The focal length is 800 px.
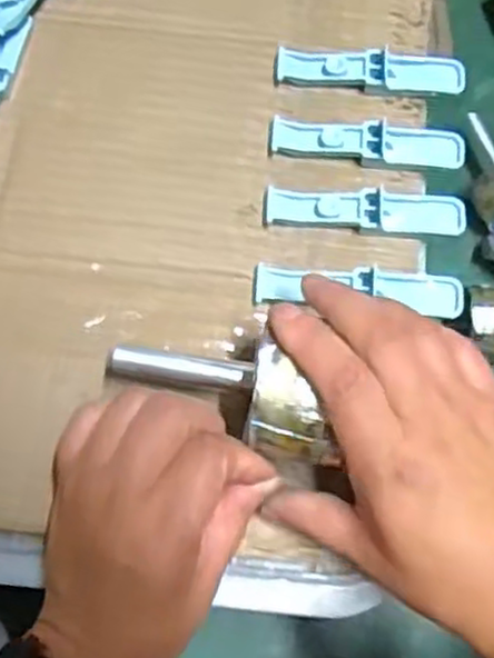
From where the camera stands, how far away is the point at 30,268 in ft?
1.29

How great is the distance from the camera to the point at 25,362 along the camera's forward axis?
1.247 feet

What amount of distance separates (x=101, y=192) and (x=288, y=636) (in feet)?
1.30

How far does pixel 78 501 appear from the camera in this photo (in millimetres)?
316

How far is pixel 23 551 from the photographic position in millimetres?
367

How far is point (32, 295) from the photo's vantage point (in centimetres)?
38.9

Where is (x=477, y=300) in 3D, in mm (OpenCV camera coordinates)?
(185, -23, 649)

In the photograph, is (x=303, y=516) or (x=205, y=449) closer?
(x=205, y=449)

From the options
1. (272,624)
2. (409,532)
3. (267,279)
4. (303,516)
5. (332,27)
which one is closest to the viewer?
(409,532)

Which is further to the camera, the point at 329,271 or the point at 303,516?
the point at 329,271

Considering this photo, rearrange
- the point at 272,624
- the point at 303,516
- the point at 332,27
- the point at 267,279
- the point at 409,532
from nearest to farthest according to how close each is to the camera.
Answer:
the point at 409,532, the point at 303,516, the point at 267,279, the point at 332,27, the point at 272,624

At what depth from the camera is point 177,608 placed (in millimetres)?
311

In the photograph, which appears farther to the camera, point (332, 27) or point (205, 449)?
point (332, 27)

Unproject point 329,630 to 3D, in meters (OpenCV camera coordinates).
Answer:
(0.064, 0.236, 0.633)

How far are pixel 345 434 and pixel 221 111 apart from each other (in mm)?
203

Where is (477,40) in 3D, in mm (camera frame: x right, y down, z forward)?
(233, -292, 810)

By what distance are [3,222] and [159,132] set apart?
0.10m

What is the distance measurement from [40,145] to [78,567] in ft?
0.72

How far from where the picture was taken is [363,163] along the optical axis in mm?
416

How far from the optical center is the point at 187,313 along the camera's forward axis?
0.39 m

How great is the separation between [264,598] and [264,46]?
28.6 centimetres

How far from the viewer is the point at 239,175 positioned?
0.41m

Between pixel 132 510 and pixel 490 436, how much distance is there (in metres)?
0.14
